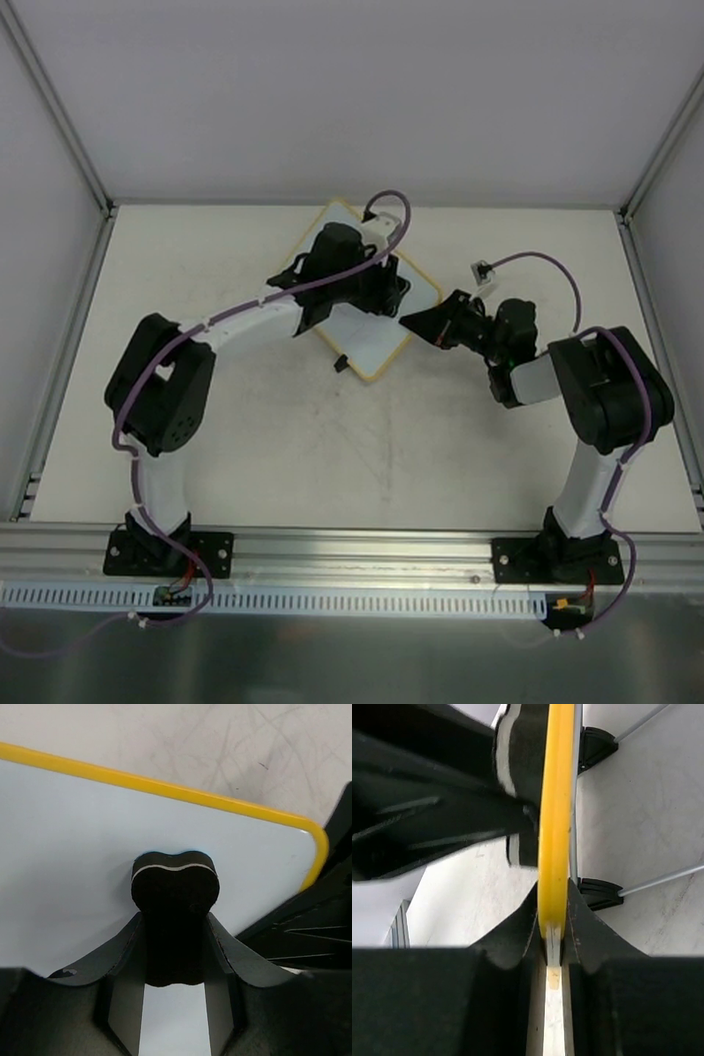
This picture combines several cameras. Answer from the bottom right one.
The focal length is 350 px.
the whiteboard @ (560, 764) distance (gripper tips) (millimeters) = 73
